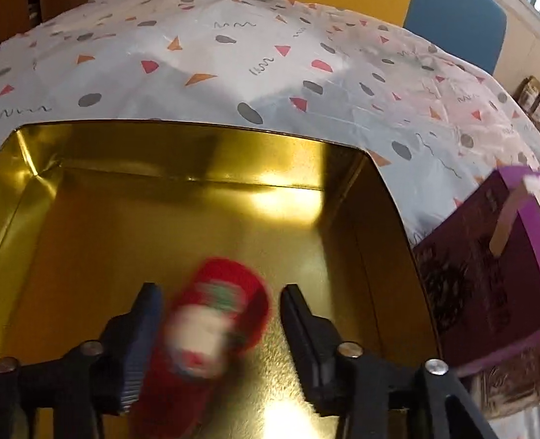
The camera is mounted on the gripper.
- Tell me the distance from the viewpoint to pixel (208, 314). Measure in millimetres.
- 120 millimetres.
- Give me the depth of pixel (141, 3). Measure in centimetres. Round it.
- 51 centimetres.
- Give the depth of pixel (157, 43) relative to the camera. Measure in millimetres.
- 345 millimetres.
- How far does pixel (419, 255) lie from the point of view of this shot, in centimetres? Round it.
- 21 centimetres.
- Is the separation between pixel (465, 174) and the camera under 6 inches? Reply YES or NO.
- NO.
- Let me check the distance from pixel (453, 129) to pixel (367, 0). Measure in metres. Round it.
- 0.48 metres.
